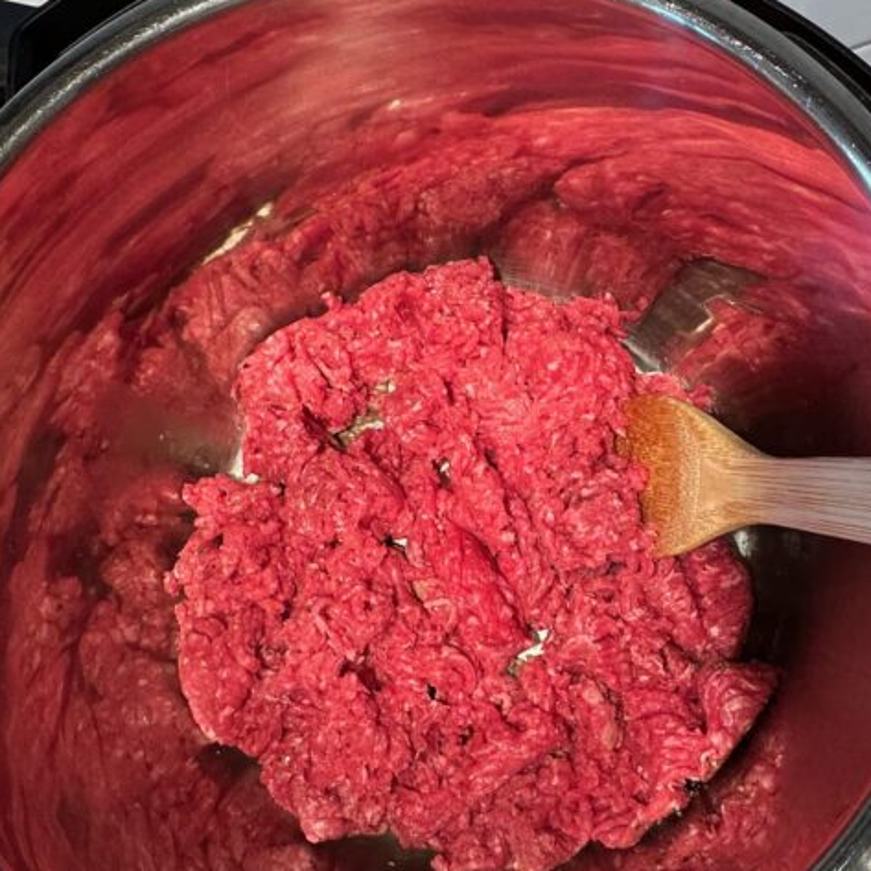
- Estimate the ground beef in pot at column 457, row 586's real width, not how big it looks in the image. (Unit: mm) Return JSON.
- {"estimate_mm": 160}
